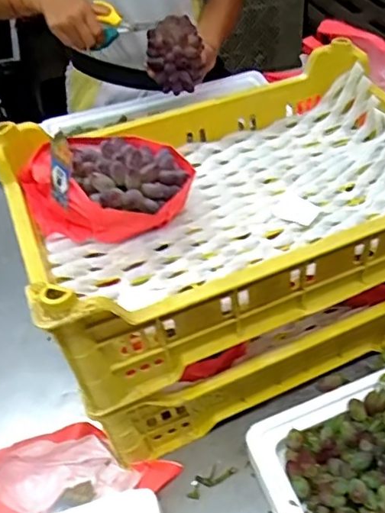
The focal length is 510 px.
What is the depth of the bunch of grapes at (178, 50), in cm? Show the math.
Opposite edges: (175, 15), (175, 95)
Physical span ≈ 13.0 cm
Span in pixels = 95 - 15 = 80 px
Distance from the camera = focal length × physical span / span in pixels = 510 × 13.0 / 80 = 82.9 cm
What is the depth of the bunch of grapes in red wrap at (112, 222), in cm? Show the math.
Opposite edges: (18, 180), (194, 174)
Physical span ≈ 19.1 cm
Span in pixels = √((194 - 18)² + (180 - 174)²) = 176 px
Distance from the camera = focal length × physical span / span in pixels = 510 × 19.1 / 176 = 55.3 cm
